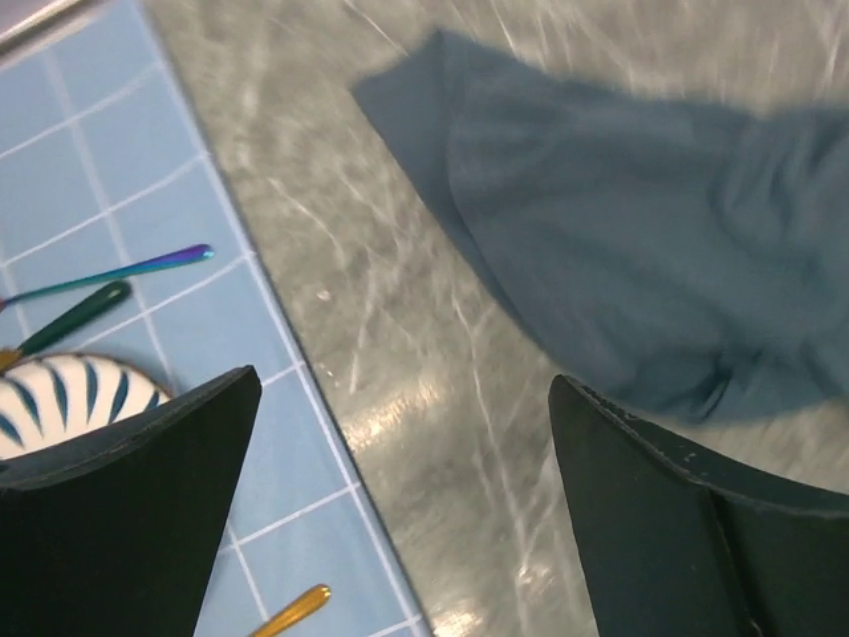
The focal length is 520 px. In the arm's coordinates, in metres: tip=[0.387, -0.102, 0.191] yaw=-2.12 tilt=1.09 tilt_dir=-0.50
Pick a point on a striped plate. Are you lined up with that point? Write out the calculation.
Striped plate: at (60, 397)
Spot straight below the gripper: (443, 410)
Offset right in the picture ≈ -0.249 m
Offset up in the picture ≈ 0.006 m
Picture right, in the arm's axes = (cos(yaw), sin(yaw)) = (cos(-2.12), sin(-2.12)) = (-0.522, -0.853)
Picture up, in the arm's axes = (-sin(yaw), cos(yaw)) = (0.853, -0.522)
Move = offset right · picture right + offset up · picture up = -0.249 · (-0.522, -0.853) + 0.006 · (0.853, -0.522) = (0.135, 0.209) m
Goal = tip + move = (0.387, -0.102) + (0.135, 0.209) = (0.522, 0.107) m
Distance to move = √(0.135² + 0.209²) = 0.249 m
Lined up (within 0.02 m)? 0.249 ≥ 0.02, so no
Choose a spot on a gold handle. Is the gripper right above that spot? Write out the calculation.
Gold handle: at (316, 596)
Spot straight below the gripper: (443, 410)
Offset right in the picture ≈ -0.075 m
Offset up in the picture ≈ -0.109 m
Picture right, in the arm's axes = (cos(yaw), sin(yaw)) = (cos(-2.12), sin(-2.12)) = (-0.522, -0.853)
Picture up, in the arm's axes = (-sin(yaw), cos(yaw)) = (0.853, -0.522)
Move = offset right · picture right + offset up · picture up = -0.075 · (-0.522, -0.853) + (-0.109) · (0.853, -0.522) = (-0.054, 0.121) m
Goal = tip + move = (0.387, -0.102) + (-0.054, 0.121) = (0.333, 0.019) m
Distance to move = √((-0.054)² + 0.121²) = 0.133 m
Lined up (within 0.02 m)? 0.133 ≥ 0.02, so no
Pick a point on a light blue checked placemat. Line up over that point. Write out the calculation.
Light blue checked placemat: at (110, 185)
Spot straight below the gripper: (443, 410)
Offset right in the picture ≈ -0.238 m
Offset up in the picture ≈ 0.157 m
Picture right, in the arm's axes = (cos(yaw), sin(yaw)) = (cos(-2.12), sin(-2.12)) = (-0.522, -0.853)
Picture up, in the arm's axes = (-sin(yaw), cos(yaw)) = (0.853, -0.522)
Move = offset right · picture right + offset up · picture up = -0.238 · (-0.522, -0.853) + 0.157 · (0.853, -0.522) = (0.258, 0.121) m
Goal = tip + move = (0.387, -0.102) + (0.258, 0.121) = (0.645, 0.019) m
Distance to move = √(0.258² + 0.121²) = 0.285 m
Already lined up (within 0.02 m)? 0.285 ≥ 0.02, so no
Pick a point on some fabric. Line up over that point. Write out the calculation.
Fabric: at (658, 239)
Spot straight below the gripper: (443, 410)
Offset right in the picture ≈ 0.127 m
Offset up in the picture ≈ 0.097 m
Picture right, in the arm's axes = (cos(yaw), sin(yaw)) = (cos(-2.12), sin(-2.12)) = (-0.522, -0.853)
Picture up, in the arm's axes = (-sin(yaw), cos(yaw)) = (0.853, -0.522)
Move = offset right · picture right + offset up · picture up = 0.127 · (-0.522, -0.853) + 0.097 · (0.853, -0.522) = (0.016, -0.159) m
Goal = tip + move = (0.387, -0.102) + (0.016, -0.159) = (0.403, -0.261) m
Distance to move = √(0.016² + (-0.159)²) = 0.160 m
Already lined up (within 0.02 m)? 0.160 ≥ 0.02, so no
